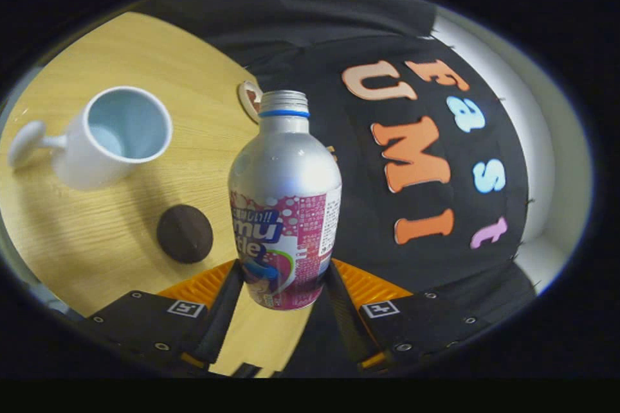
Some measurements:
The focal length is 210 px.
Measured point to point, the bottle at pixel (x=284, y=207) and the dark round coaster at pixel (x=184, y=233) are 22.3 cm apart.
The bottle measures 6.1 cm across.
